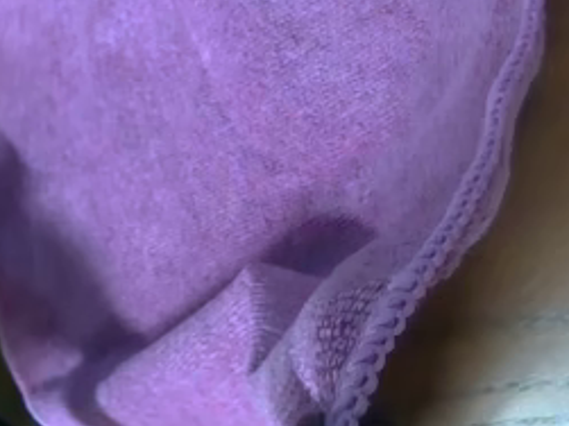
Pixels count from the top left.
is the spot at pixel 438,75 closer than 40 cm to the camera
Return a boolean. true
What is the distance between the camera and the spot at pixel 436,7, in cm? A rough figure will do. 22 cm
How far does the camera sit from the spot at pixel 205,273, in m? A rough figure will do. 0.27 m
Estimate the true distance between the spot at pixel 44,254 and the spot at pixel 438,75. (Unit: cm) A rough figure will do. 18 cm
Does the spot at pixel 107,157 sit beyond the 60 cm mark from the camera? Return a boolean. false
